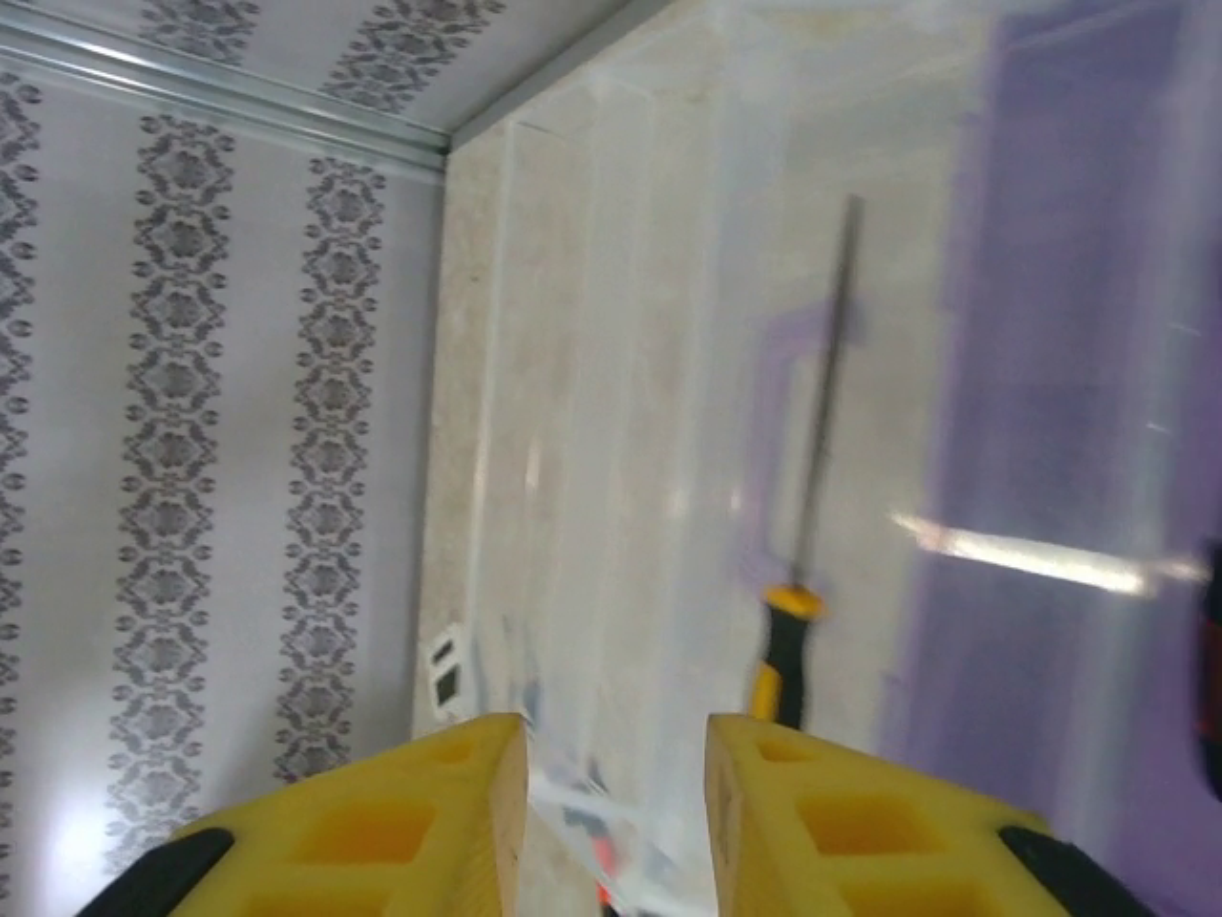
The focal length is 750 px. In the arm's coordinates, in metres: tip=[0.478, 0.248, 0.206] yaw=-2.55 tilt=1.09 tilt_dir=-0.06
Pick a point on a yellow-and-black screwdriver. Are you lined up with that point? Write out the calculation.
Yellow-and-black screwdriver: at (778, 692)
Going straight down, the gripper lands at: (1188, 648)
Error right in the image: about -0.076 m
Error up in the image: about -0.014 m
Image right, in the arm's axes = (cos(yaw), sin(yaw)) = (cos(-2.55), sin(-2.55)) = (-0.830, -0.558)
Image up, in the arm's axes = (-sin(yaw), cos(yaw)) = (0.558, -0.830)
Move = error right * image right + error up * image up = -0.076 * (-0.830, -0.558) + (-0.014) * (0.558, -0.830) = (0.055, 0.054) m
Goal = tip + move = (0.478, 0.248) + (0.055, 0.054) = (0.533, 0.302) m
Distance to move = sqrt(0.055^2 + 0.054^2) = 0.077 m
Lined up (within 0.02 m)? 0.077 >= 0.02, so no
